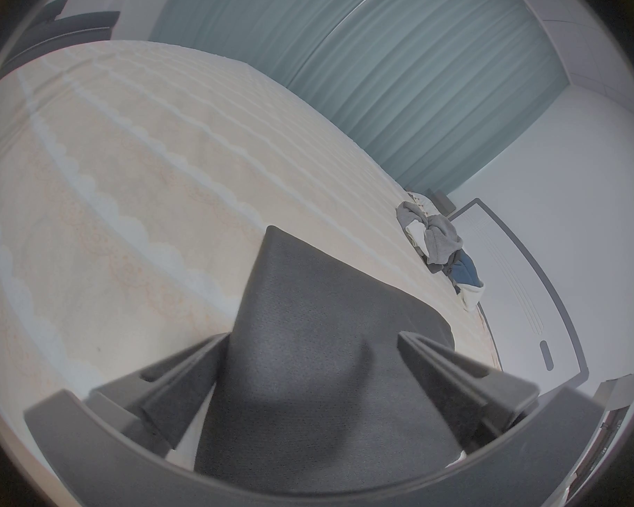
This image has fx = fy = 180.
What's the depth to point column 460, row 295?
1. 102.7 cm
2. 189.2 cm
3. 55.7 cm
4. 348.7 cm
3

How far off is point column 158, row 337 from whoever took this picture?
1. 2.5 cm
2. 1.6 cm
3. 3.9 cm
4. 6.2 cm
4

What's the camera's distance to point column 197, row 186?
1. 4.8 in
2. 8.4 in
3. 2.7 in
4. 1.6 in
1

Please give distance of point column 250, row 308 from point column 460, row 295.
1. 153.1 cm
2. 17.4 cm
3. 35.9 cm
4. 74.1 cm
4

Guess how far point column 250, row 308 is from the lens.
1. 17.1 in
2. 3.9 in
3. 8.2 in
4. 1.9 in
2

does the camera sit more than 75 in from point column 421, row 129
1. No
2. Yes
1

